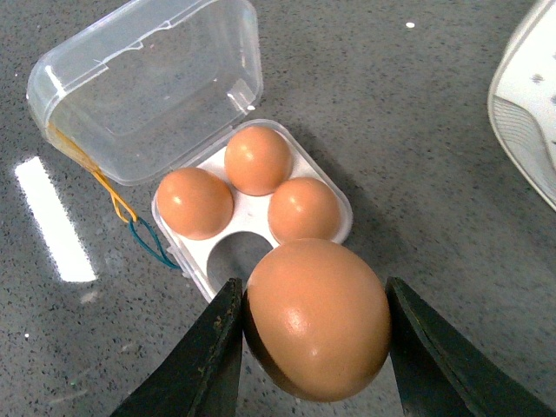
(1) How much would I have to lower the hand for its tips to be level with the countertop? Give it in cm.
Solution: The drop is 12.5 centimeters.
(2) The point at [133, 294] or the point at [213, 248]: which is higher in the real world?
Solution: The point at [213, 248] is higher.
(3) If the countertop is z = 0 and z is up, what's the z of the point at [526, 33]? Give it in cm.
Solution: Its height is 8.1 centimeters.
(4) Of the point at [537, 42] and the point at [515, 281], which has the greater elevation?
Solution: The point at [537, 42] is higher.
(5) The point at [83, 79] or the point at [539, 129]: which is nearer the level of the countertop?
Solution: The point at [539, 129] is lower.
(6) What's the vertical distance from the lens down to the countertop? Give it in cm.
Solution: The camera is at 22.8 centimeters.
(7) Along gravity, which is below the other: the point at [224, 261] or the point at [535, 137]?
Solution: The point at [224, 261] is lower.
